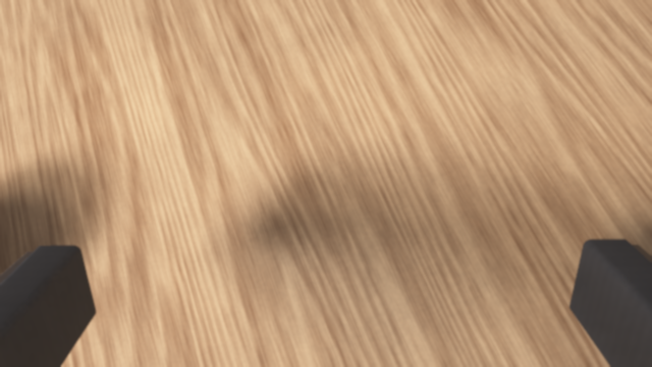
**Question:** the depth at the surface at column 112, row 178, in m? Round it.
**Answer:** 0.14 m

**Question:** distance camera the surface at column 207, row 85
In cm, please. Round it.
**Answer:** 14 cm

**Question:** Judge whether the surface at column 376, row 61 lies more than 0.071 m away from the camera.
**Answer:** Yep

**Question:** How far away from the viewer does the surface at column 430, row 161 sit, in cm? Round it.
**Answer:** 12 cm

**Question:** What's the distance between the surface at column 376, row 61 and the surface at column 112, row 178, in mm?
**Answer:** 78 mm

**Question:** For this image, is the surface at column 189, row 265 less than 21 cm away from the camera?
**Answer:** Yep

